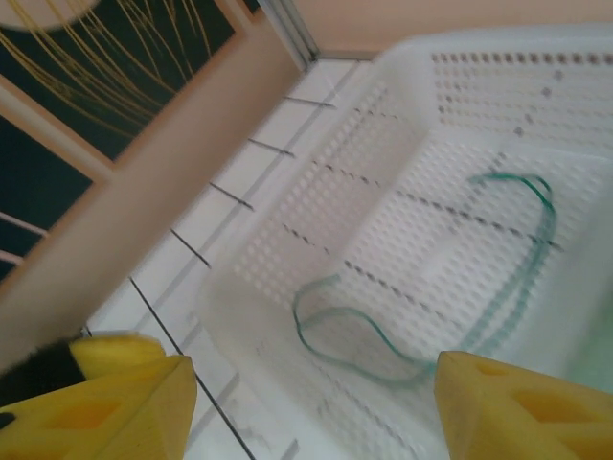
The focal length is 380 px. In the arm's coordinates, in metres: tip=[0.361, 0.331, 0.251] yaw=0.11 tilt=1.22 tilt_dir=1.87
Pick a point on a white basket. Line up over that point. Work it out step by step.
White basket: pixel (379, 210)
Going straight down, the gripper lands: below the image
Error right in the image ≈ -0.030 m
Error up in the image ≈ 0.257 m
Image right, in the arm's axes = (cos(yaw), sin(yaw)) = (cos(0.11), sin(0.11)) = (0.994, 0.110)
Image up, in the arm's axes = (-sin(yaw), cos(yaw)) = (-0.110, 0.994)
Move = error right * image right + error up * image up = -0.030 * (0.994, 0.110) + 0.257 * (-0.110, 0.994) = (-0.058, 0.252) m
New position = tip + move = (0.361, 0.331) + (-0.058, 0.252) = (0.303, 0.583) m
Distance to move = sqrt((-0.058)^2 + 0.252^2) = 0.259 m
Lined up before moving (within 0.02 m)? 0.259 >= 0.02, so no
